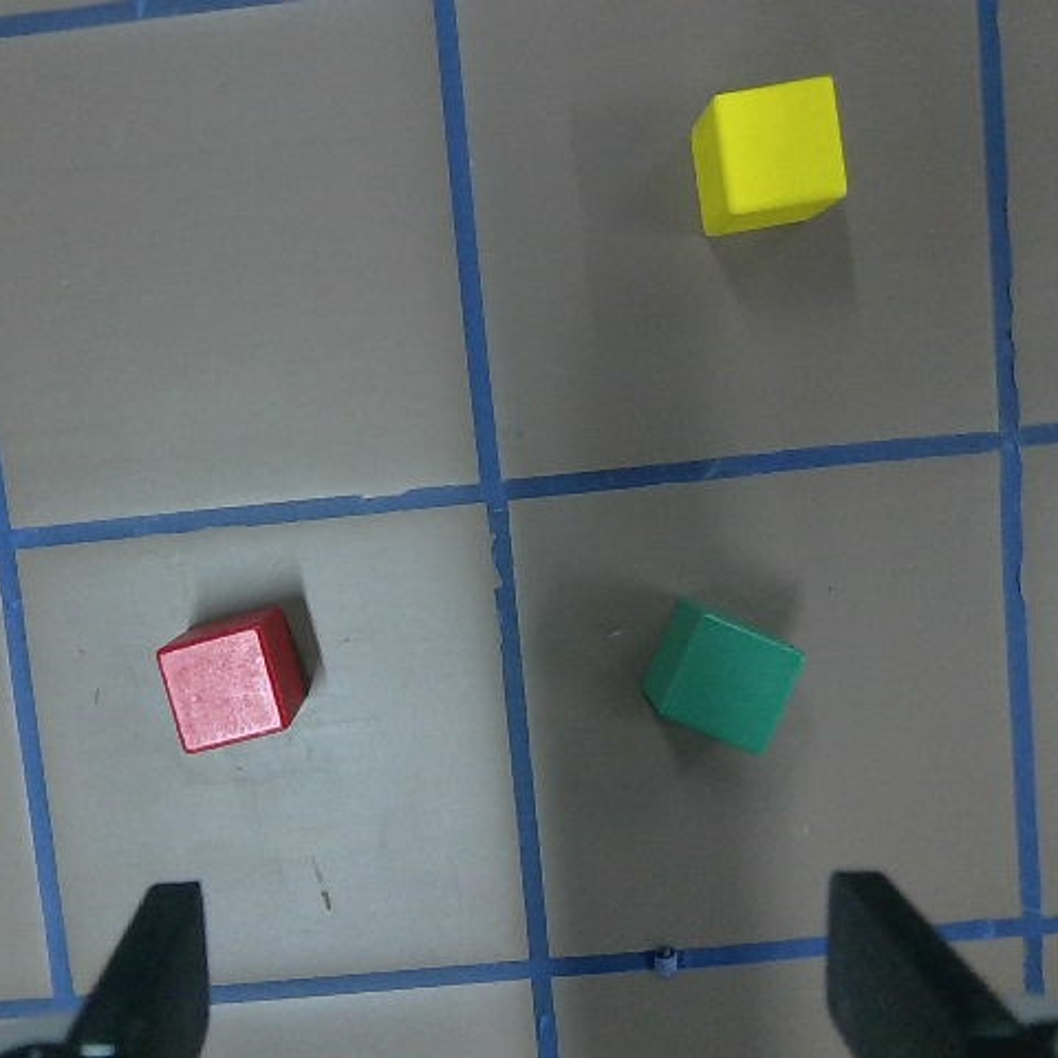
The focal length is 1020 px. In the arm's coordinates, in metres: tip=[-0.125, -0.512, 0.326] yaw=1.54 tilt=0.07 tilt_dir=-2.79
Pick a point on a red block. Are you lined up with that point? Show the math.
Red block: at (234, 677)
Going straight down, the gripper lands at: (478, 616)
Gap right in the image ≈ -0.108 m
Gap up in the image ≈ -0.018 m
Image right, in the arm's axes = (cos(yaw), sin(yaw)) = (cos(1.54), sin(1.54)) = (0.031, 1.000)
Image up, in the arm's axes = (-sin(yaw), cos(yaw)) = (-1.000, 0.031)
Move = gap right × image right + gap up × image up = -0.108 × (0.031, 1.000) + (-0.018) × (-1.000, 0.031) = (0.015, -0.109) m
Goal = tip + move = (-0.125, -0.512) + (0.015, -0.109) = (-0.110, -0.621) m
Distance to move = √(0.015² + (-0.109)²) = 0.110 m
Lined up (within 0.02 m)? 0.110 ≥ 0.02, so no
